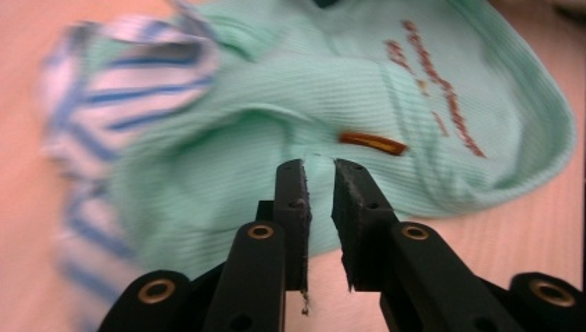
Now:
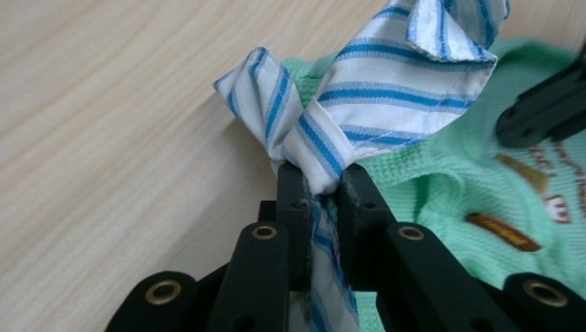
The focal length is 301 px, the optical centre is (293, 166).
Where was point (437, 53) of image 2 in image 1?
out of view
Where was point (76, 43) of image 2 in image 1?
out of view
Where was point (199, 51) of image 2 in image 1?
out of view
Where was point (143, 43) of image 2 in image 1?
out of view
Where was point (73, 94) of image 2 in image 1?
out of view
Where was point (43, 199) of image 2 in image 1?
out of view
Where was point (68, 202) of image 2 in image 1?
out of view
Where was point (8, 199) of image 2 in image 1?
out of view
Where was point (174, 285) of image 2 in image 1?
on the gripper
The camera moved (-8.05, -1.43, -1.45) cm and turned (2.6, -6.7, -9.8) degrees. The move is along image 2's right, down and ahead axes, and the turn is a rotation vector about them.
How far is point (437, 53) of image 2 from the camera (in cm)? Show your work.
Match in image 1: out of view, so can't triangulate
Depth by eye: about 8.7 cm
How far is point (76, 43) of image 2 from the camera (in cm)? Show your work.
Match in image 1: out of view, so can't triangulate
Depth by eye: about 16.9 cm
